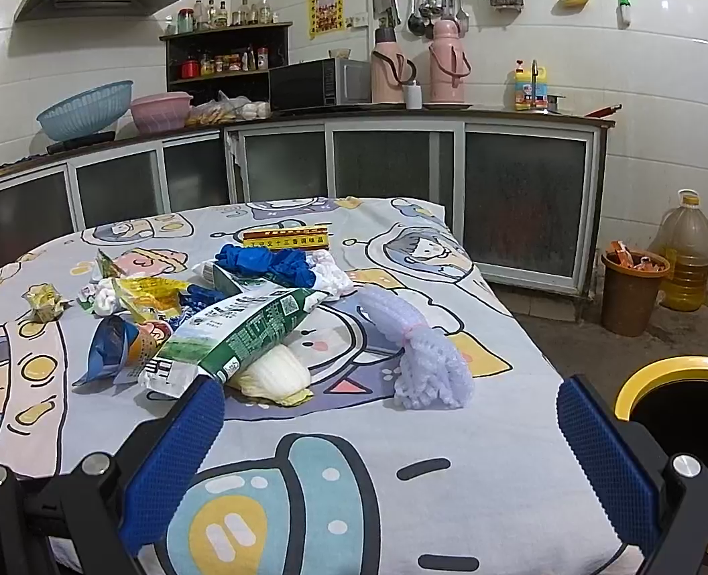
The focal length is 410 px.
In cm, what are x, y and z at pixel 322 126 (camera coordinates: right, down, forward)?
(-14.0, -67.0, 163.9)

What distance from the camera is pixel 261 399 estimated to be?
0.308 m

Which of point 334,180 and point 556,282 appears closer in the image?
point 556,282

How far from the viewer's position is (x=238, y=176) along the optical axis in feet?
6.713

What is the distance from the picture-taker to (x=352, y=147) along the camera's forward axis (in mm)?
1615

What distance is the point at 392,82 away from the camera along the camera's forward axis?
1752 millimetres

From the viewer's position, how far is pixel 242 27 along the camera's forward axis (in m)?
2.116

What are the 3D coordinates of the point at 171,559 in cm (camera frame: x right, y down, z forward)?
(-10.2, 14.8, 17.1)

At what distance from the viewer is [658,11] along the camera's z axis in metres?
1.112

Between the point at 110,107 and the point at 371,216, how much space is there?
157.9 cm

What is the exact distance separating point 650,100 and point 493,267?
107.0 cm

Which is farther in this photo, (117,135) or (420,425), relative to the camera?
(117,135)

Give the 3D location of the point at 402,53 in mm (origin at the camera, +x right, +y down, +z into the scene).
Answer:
(213, -1105, 1721)

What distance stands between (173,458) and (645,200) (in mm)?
1993

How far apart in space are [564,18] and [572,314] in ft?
4.328

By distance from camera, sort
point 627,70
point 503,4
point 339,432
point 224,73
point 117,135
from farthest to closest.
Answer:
1. point 224,73
2. point 117,135
3. point 503,4
4. point 627,70
5. point 339,432

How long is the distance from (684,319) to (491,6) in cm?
165.9

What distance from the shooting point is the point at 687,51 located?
3.650 feet

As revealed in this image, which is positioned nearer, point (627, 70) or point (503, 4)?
point (627, 70)

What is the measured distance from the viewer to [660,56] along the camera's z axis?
47.33 inches

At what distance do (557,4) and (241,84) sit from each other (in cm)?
196.8

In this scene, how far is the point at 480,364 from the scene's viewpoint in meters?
0.329

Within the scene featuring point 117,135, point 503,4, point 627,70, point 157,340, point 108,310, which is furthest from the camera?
point 117,135
